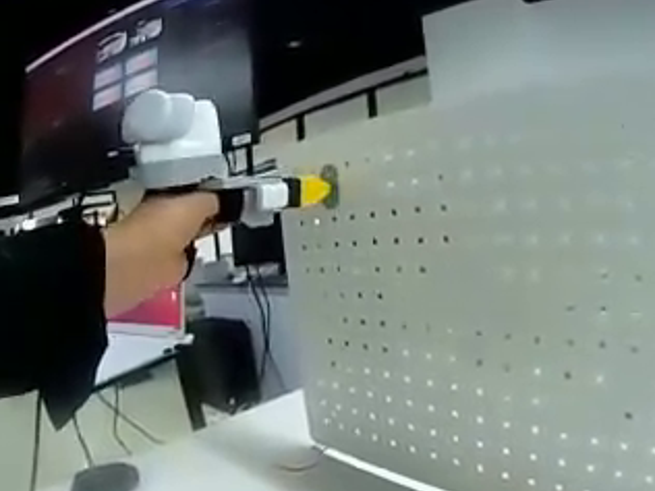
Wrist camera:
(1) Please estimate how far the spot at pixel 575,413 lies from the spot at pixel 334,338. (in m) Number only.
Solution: 0.260
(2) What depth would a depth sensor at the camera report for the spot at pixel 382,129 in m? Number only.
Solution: 0.388
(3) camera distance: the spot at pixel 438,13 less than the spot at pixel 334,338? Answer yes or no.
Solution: no
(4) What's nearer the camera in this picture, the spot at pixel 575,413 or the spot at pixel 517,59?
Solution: spot at pixel 575,413
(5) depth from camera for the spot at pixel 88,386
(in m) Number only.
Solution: 0.277
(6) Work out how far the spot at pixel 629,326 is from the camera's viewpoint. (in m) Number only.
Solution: 0.243
